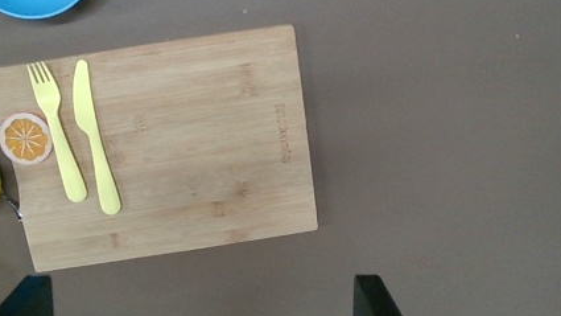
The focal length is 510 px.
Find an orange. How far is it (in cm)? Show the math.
Pixel: (25, 140)
Edges: (25, 113), (25, 164)
Span in pixels = 164 − 113 = 51 px
True span ≈ 5.7 cm
Depth = focal length × true span / span in pixels = 510 × 5.7 / 51 = 57.0 cm
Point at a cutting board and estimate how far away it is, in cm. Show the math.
Pixel: (201, 117)
Edges: (15, 169), (305, 126)
Span in pixels = √((305 − 15)² + (169 − 126)²) = 293 px
True span ≈ 32.1 cm
Depth = focal length × true span / span in pixels = 510 × 32.1 / 293 = 55.9 cm
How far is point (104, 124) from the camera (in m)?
0.55
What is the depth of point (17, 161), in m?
0.56
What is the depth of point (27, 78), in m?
0.54
